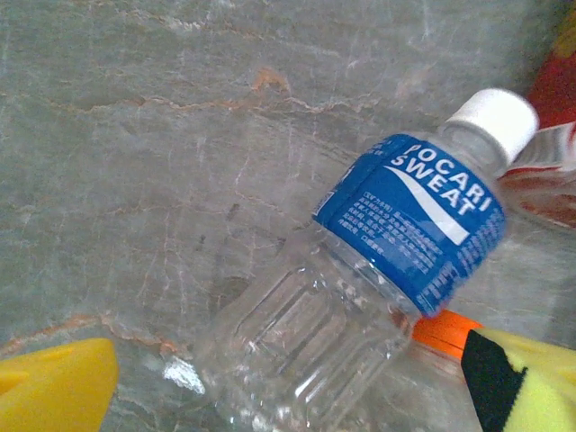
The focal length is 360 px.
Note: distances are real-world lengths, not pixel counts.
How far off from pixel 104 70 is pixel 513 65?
219 mm

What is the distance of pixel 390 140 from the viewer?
0.136 metres

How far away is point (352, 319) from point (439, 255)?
36 mm

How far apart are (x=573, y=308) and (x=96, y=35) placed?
28.8cm

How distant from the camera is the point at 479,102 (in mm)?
139

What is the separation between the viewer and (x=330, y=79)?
18.7 cm

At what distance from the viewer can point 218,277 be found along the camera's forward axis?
0.597ft

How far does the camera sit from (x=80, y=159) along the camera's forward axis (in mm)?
192

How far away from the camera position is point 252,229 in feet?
0.601

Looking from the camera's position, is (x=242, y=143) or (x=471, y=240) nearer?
(x=471, y=240)

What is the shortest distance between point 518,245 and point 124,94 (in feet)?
0.725

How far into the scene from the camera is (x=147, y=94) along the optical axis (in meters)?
0.192

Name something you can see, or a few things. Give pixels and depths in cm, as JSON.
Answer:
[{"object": "orange-capped bottle", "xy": [442, 330], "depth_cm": 14.3}]

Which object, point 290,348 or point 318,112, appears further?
point 318,112

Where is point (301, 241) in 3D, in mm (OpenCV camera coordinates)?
(7, 10, 140)

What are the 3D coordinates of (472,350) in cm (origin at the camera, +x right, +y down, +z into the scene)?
(4.7, 3.3, 8.7)

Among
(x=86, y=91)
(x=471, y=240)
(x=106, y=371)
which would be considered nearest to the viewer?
(x=106, y=371)

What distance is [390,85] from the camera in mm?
185
